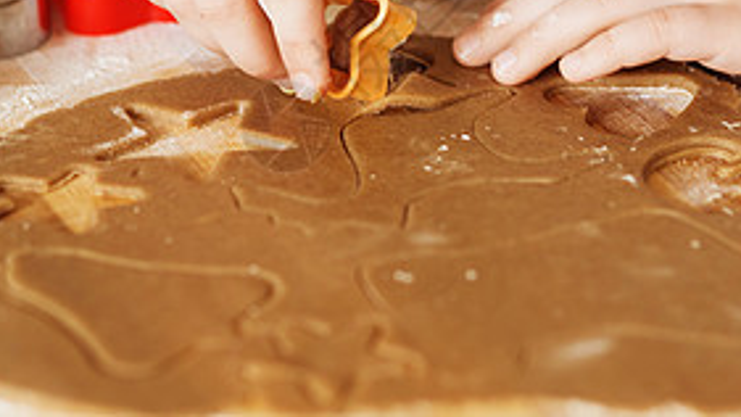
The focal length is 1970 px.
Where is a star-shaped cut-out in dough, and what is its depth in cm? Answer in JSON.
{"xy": [199, 133], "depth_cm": 49.8}
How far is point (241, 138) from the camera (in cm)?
49.4
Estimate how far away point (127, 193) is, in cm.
47.2
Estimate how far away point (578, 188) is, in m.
0.473
